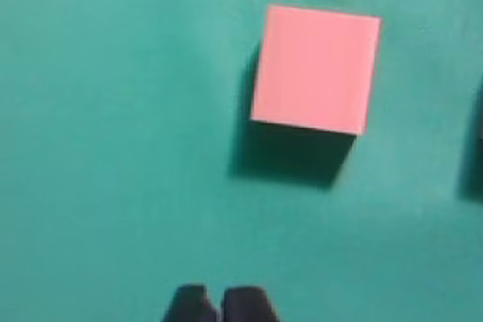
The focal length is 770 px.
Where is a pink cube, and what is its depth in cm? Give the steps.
Pixel: (316, 60)
Edges: (308, 126), (324, 11)
Size in pixels = sqrt((324 - 308)^2 + (126 - 11)^2) = 116 px
True size ≈ 3.1 cm
Distance from the camera = focal length * true size / size in pixels = 770 * 3.1 / 116 = 20.6 cm
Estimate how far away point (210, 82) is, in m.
0.235
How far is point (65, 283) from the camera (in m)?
0.241
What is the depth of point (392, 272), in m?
0.228
